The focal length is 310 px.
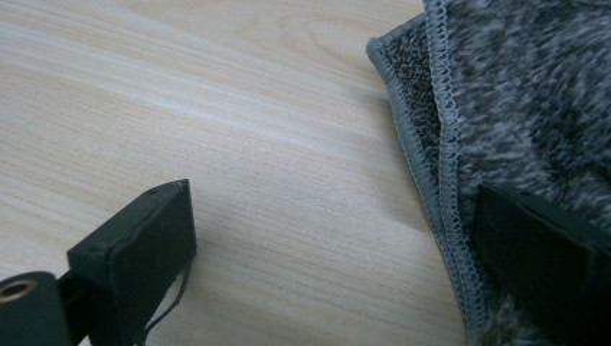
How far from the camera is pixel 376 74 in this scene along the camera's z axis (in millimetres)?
140

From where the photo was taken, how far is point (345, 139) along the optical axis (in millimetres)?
122

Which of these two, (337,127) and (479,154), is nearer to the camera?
(479,154)

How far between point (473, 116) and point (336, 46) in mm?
80

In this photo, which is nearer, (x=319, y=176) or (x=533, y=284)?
(x=533, y=284)

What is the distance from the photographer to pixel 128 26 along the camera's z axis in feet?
0.485

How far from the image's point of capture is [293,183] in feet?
0.367

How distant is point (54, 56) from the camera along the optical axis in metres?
0.136

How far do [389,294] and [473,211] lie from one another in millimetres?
35

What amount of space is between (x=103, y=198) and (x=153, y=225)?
54 mm

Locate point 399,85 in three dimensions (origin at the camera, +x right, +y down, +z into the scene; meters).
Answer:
(0.032, -0.029, 0.105)

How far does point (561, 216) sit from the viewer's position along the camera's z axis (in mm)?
65

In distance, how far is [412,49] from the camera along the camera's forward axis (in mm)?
104

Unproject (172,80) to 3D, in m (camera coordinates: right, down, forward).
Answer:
(-0.056, -0.039, 0.133)

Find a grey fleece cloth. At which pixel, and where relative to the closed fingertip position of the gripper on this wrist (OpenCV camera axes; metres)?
(532, 108), offset (0.056, -0.025, -0.024)

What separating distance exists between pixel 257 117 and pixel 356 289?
7.4 cm

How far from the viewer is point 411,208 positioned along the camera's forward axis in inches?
4.31

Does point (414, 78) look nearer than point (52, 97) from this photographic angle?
Yes
